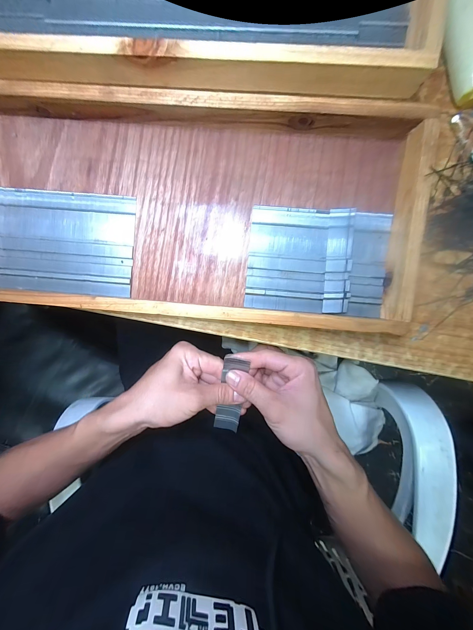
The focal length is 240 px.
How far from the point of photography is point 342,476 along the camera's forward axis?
0.793ft

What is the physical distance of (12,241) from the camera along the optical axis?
23.9cm

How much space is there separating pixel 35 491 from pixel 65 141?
0.372 m

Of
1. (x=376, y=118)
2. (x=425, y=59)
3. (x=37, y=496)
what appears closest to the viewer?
(x=425, y=59)

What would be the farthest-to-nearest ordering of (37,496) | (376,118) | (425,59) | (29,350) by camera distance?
(29,350)
(37,496)
(376,118)
(425,59)

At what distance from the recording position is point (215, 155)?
0.795 feet

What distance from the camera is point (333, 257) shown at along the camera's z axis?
0.248 meters

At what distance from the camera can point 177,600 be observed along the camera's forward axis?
0.173 metres

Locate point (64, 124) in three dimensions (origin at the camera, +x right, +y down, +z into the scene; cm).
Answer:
(-17.8, -19.4, 23.4)

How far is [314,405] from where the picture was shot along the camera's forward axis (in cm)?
24.2

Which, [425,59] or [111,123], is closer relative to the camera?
[425,59]

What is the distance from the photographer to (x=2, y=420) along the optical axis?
0.607 metres

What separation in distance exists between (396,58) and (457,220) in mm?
154

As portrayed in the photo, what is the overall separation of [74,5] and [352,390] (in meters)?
0.563

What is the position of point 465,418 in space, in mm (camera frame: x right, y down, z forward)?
(896, 412, 1037)

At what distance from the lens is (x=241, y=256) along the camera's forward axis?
0.250m

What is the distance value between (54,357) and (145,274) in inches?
22.16

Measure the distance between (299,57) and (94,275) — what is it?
25.8cm

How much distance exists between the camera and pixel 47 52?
0.588 ft

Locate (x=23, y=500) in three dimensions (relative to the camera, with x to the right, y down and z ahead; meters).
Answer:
(-0.230, 0.199, 0.244)

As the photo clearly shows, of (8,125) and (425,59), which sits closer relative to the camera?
(425,59)

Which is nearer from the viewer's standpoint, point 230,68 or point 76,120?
point 230,68

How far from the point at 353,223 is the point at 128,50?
237 millimetres
